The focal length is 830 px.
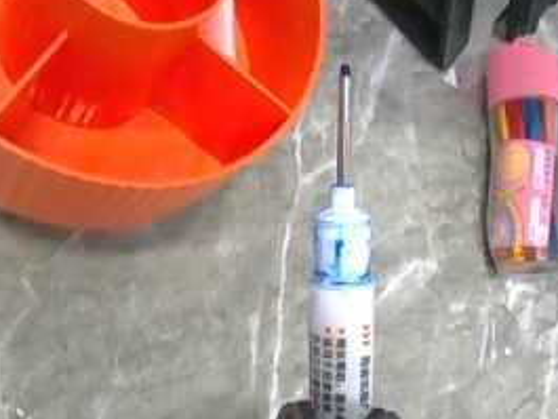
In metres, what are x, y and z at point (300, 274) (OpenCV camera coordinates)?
(0.011, 0.033, 0.409)

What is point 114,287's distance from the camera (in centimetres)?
36.8

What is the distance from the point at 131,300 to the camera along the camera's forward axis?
370 millimetres

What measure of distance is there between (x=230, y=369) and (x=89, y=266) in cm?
7.8

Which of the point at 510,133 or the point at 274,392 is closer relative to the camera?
the point at 274,392

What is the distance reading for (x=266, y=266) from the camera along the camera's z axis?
40.2 centimetres

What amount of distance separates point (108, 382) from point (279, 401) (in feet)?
0.267

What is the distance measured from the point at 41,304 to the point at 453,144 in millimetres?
242

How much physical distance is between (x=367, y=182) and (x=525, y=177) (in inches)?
3.41

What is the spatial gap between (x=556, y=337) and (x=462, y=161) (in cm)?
12.2

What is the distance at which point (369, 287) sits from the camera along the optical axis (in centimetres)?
13.6

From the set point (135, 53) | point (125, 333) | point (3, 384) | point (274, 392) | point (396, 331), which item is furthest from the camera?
point (396, 331)

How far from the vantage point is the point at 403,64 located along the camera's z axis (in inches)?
18.29

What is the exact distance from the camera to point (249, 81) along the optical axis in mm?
304

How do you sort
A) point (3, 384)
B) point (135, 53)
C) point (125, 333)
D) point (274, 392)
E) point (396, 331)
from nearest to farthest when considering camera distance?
point (135, 53) < point (3, 384) < point (125, 333) < point (274, 392) < point (396, 331)

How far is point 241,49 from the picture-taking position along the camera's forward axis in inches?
14.00

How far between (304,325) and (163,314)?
7.1 cm

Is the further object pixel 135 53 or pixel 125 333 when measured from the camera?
pixel 125 333

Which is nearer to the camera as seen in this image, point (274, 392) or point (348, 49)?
point (274, 392)

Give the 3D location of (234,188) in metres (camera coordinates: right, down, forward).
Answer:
(-0.020, -0.009, 0.403)

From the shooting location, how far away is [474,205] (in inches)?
18.43

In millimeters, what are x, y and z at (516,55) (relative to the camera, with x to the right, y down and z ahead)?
(133, -85, 461)

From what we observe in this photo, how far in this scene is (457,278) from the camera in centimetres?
45.3
